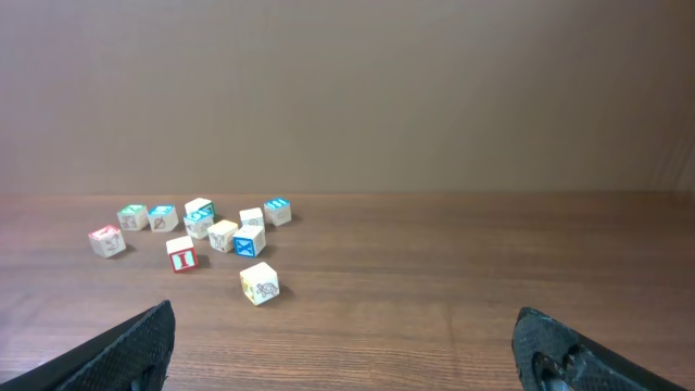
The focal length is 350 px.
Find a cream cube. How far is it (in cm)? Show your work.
Location: (223, 229)
Edges: (217, 249), (225, 220)
Apparent size = sqrt((225 - 217)**2 + (249 - 220)**2) = 30 px
Real size ~ 3.9 cm
Distance = focal length * real size / apparent size = 350 * 3.9 / 30 = 45.5 cm
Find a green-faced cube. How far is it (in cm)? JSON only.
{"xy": [134, 221], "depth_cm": 53.3}
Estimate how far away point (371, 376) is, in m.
0.293
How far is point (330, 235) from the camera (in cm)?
50.5
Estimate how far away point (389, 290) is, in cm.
39.0
